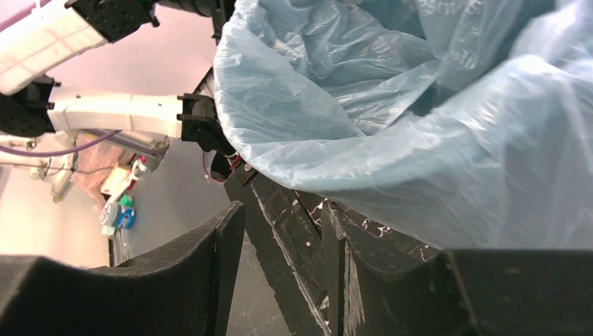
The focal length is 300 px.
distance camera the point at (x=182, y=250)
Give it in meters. 0.084 m
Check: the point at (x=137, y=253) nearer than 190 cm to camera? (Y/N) Y
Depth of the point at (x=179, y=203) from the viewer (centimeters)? 74.2 cm
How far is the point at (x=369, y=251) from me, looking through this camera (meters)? 0.083 m
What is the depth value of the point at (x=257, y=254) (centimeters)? 52.0 cm
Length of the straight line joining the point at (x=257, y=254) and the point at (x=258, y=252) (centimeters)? 0.4 cm
